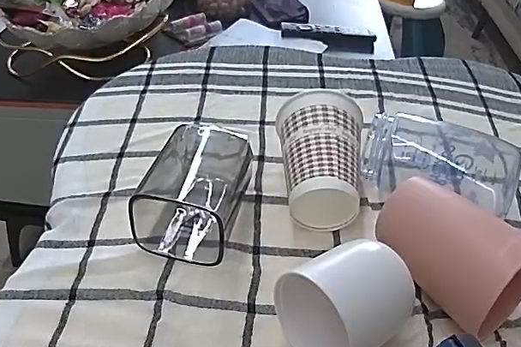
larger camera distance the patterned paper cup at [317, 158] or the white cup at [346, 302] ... the patterned paper cup
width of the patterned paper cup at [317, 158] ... 5.2 cm
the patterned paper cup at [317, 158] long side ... 7.6 cm
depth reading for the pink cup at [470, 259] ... 29.2 cm
